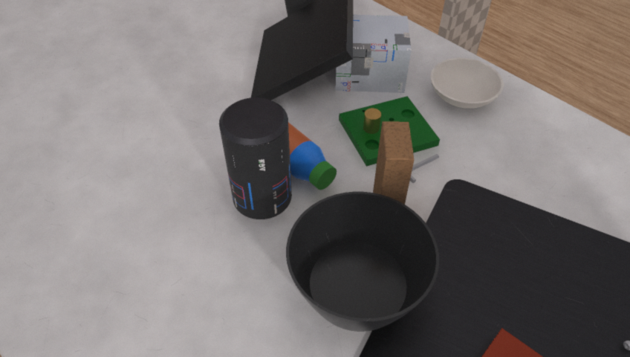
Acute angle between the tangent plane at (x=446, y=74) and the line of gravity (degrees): 42°
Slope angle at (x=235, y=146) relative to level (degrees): 90°
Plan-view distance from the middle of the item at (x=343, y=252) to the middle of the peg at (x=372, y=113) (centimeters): 21 cm
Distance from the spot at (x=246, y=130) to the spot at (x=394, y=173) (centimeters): 15 cm
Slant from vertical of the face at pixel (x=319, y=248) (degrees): 20°
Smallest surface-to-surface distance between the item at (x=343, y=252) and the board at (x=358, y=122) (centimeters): 10 cm
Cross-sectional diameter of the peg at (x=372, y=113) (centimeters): 2 cm
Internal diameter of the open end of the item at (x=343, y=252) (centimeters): 13 cm
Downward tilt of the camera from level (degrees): 49°
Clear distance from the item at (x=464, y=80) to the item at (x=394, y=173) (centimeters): 15 cm
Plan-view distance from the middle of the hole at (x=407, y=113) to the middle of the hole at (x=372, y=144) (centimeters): 7 cm
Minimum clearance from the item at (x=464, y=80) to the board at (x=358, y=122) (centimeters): 3 cm
